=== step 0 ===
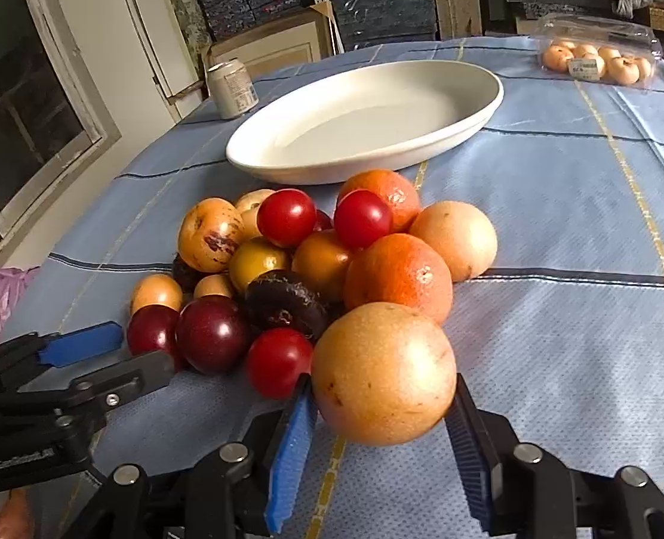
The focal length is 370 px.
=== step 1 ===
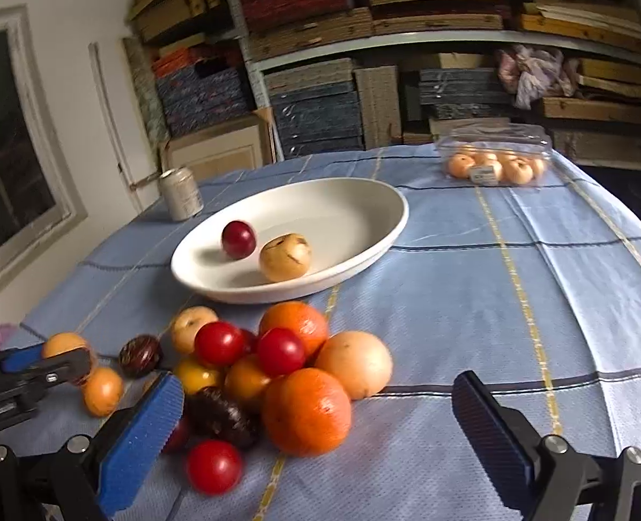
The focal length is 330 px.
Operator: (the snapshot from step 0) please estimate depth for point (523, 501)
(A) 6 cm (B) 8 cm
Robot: A
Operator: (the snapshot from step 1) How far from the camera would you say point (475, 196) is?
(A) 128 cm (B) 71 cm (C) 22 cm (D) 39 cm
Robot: D
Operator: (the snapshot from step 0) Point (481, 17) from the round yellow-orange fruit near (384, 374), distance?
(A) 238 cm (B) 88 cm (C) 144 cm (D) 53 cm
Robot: C
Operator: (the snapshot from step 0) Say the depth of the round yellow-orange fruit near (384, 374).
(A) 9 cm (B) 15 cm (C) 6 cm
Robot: A
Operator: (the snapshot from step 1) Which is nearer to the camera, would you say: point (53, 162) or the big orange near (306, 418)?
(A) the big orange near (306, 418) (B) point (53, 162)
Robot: A
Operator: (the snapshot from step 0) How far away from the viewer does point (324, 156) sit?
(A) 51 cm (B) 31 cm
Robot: B
